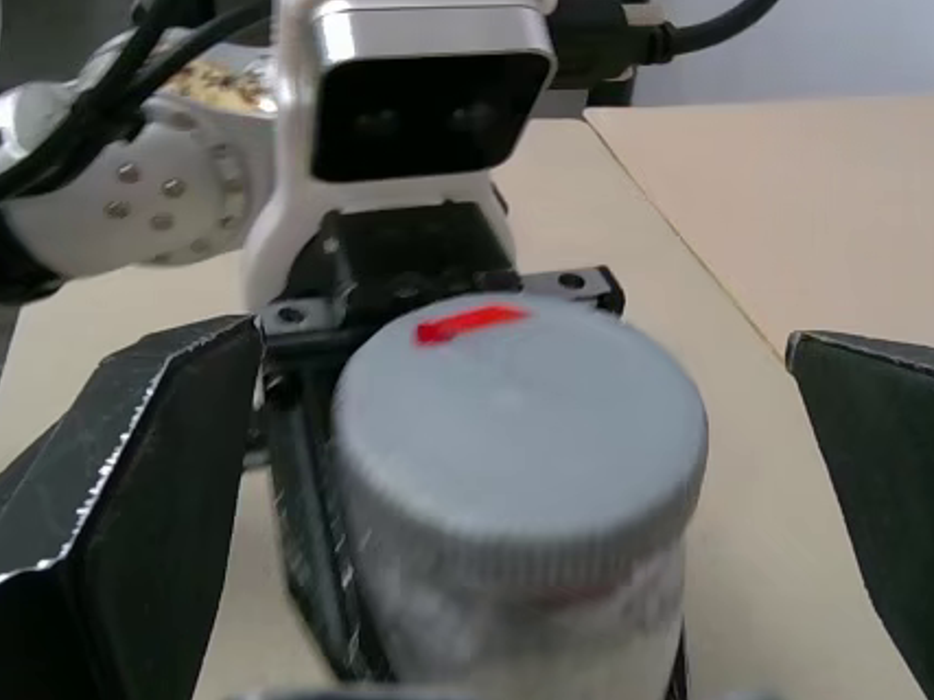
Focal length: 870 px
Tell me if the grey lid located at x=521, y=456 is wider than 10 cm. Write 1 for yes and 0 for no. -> 0
